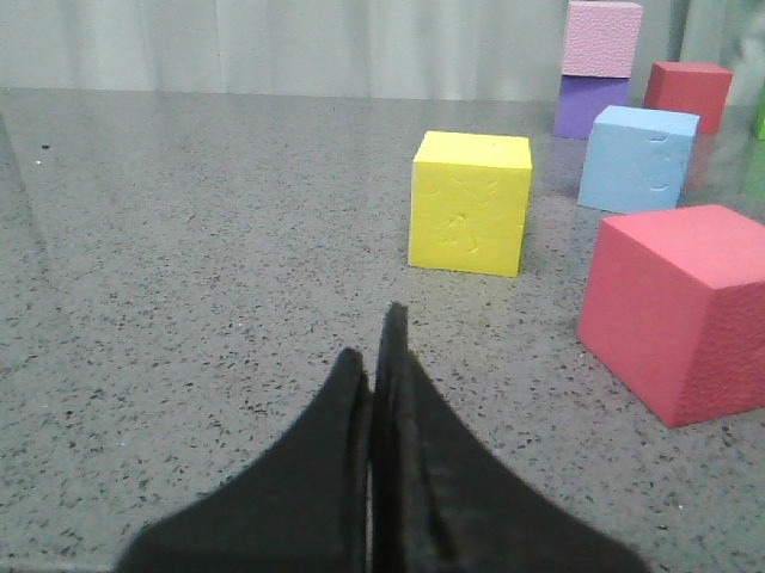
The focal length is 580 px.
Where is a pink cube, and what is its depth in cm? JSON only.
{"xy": [687, 310], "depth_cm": 20.2}
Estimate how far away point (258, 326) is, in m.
0.271
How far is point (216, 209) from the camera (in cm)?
39.9
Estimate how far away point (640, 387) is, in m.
0.229
